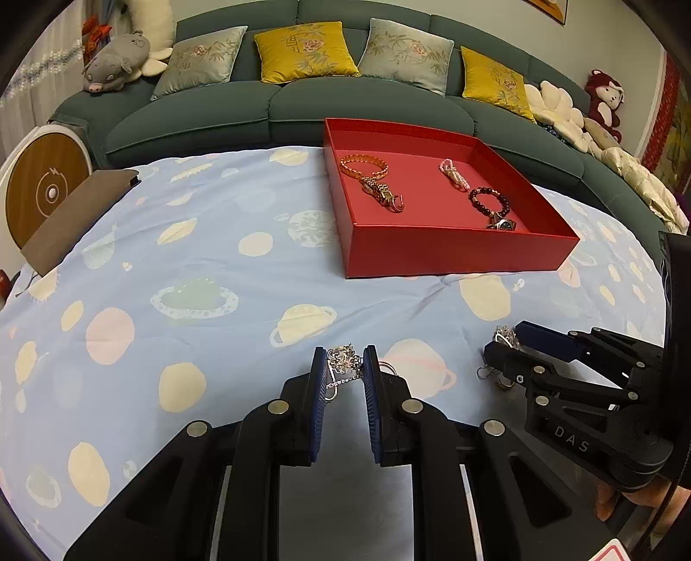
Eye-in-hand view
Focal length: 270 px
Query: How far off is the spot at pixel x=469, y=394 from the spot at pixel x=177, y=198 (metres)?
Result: ~0.328 m
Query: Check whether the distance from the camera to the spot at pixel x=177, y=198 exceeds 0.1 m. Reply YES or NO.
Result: YES
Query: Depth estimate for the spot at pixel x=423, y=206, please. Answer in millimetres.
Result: ~268 mm
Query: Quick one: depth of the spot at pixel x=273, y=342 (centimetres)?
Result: ~15.9 cm
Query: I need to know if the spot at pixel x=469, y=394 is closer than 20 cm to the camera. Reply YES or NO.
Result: YES
